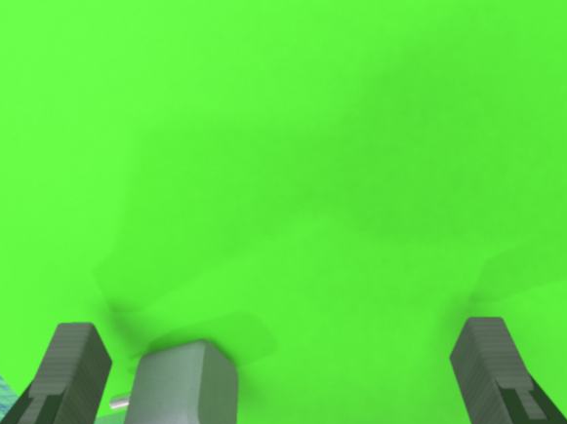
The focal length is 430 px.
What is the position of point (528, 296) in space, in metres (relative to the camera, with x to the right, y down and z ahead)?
(0.073, 0.025, 0.129)

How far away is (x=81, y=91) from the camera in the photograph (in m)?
0.08

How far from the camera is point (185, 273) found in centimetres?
11.8

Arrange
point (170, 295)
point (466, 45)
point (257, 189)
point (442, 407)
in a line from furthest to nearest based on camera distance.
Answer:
point (442, 407)
point (170, 295)
point (257, 189)
point (466, 45)

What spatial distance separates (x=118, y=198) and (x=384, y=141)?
6.0cm

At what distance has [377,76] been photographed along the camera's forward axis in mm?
81

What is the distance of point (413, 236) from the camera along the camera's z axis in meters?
0.11

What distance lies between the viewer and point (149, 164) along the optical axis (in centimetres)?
9.3

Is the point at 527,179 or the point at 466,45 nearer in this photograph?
the point at 466,45

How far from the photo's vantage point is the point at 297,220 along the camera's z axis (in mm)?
106

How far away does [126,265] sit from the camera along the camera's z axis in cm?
11.5

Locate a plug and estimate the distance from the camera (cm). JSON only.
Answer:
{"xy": [177, 403], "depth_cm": 12.1}

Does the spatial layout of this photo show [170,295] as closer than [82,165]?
No

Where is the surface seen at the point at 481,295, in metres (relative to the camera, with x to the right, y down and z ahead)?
(0.058, 0.025, 0.128)

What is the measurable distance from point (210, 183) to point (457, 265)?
0.07 metres

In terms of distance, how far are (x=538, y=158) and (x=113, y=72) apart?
3.50 inches

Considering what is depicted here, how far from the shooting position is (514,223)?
0.11 metres

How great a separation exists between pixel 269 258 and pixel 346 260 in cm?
2.1
